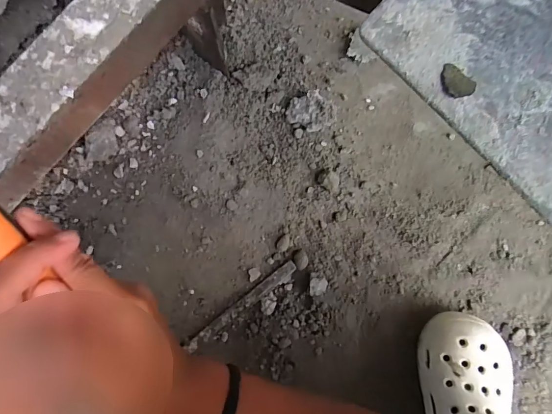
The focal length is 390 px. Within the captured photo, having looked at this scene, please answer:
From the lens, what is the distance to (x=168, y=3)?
311mm

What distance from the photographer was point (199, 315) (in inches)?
19.84

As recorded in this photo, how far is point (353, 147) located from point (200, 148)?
0.676ft

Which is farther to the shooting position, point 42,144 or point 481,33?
point 42,144

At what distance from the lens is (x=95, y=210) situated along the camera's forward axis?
20.42 inches

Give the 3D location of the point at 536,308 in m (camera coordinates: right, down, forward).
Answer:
(0.334, 0.131, 0.509)

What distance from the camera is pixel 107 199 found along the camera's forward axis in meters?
0.519

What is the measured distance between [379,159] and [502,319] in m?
0.257

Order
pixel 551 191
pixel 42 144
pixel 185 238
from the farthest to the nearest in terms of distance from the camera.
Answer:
pixel 185 238, pixel 42 144, pixel 551 191

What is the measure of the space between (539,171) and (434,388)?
34.2 cm

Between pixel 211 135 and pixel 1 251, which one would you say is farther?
pixel 211 135

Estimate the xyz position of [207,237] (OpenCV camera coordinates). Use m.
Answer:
(-0.086, 0.039, 0.495)

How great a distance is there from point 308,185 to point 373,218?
97 mm

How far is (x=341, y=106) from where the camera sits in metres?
0.550

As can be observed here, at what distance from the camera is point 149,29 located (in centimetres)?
31.4

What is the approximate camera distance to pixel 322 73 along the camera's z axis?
554mm

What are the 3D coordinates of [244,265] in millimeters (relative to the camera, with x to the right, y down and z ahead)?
(-41, 74, 501)

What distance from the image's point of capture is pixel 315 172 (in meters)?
0.535

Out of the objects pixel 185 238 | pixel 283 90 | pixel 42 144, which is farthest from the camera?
pixel 283 90

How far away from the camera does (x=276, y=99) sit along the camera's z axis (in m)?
0.541

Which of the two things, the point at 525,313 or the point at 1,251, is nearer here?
the point at 1,251

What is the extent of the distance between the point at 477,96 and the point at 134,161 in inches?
17.04

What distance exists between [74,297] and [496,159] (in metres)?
0.239
